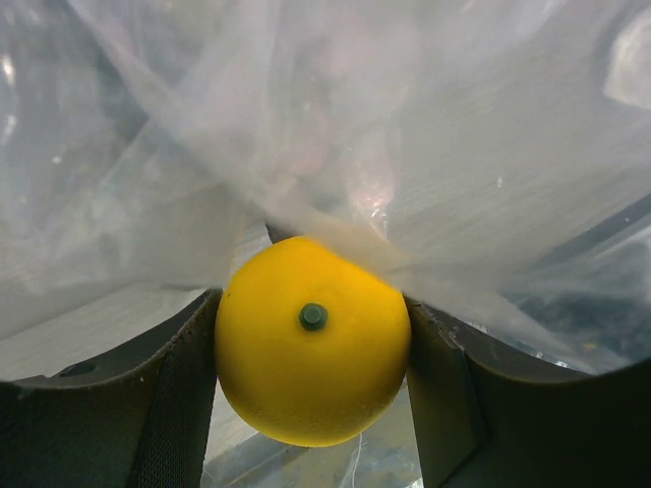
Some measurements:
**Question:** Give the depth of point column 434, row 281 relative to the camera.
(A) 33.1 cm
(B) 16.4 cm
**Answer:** A

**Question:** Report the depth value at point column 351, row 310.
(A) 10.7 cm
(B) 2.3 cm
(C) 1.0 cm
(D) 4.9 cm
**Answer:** A

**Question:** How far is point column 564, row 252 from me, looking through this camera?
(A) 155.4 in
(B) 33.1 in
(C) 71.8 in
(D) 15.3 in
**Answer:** D

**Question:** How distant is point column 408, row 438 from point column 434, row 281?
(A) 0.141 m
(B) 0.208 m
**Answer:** A

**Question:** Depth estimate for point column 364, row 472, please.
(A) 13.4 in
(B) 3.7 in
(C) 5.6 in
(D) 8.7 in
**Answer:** A

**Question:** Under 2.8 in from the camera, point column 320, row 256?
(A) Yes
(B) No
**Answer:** B

